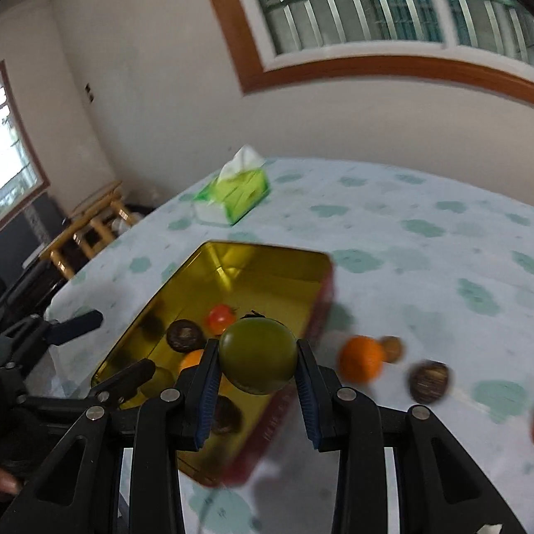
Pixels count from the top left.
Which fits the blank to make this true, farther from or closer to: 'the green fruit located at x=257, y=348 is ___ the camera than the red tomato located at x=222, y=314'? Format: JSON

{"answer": "closer to"}

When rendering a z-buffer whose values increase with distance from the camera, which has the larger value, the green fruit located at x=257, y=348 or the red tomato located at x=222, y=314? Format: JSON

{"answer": "the red tomato"}

